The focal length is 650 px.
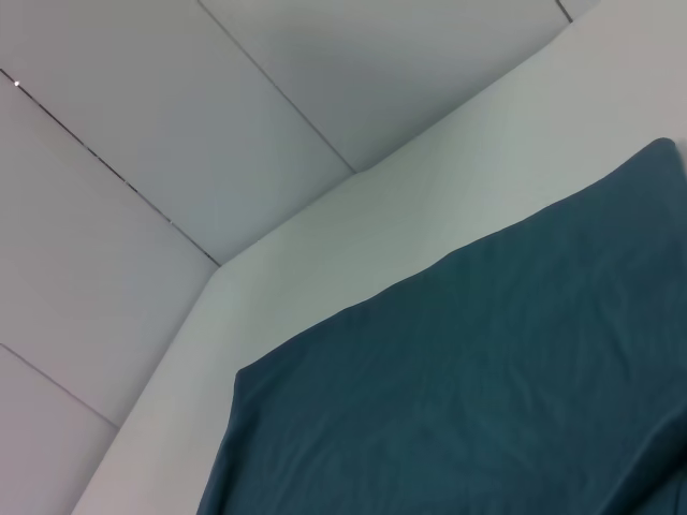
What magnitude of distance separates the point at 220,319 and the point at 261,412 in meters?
0.373

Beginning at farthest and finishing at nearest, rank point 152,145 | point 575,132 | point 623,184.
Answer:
point 152,145 > point 575,132 > point 623,184

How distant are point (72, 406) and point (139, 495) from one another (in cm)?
28.3

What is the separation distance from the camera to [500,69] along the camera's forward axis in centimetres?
88.9

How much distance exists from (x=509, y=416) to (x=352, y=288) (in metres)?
0.353

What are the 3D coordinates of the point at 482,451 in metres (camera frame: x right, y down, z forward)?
(0.086, 0.123, 0.422)

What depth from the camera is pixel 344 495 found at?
494 millimetres

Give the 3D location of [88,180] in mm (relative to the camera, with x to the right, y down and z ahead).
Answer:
(-464, -142, 1166)

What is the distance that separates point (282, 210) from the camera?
1.169 meters

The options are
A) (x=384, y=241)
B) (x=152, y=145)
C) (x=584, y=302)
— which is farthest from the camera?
(x=152, y=145)

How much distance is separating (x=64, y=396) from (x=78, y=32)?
1.834 feet

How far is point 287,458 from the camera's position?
1.941 ft

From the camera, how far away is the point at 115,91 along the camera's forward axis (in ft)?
3.530

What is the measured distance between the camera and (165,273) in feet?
3.996

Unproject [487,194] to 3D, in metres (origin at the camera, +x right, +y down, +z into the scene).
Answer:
(0.144, -0.069, 0.678)

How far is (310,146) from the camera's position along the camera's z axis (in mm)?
1057

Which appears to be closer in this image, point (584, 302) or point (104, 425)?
point (584, 302)

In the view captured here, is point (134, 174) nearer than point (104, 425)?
No

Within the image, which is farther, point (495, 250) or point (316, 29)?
point (316, 29)

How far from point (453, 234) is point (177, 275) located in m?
0.713

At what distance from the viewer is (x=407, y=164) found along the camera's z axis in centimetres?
92.6

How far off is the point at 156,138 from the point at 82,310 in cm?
31.5

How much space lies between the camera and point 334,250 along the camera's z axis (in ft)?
2.934
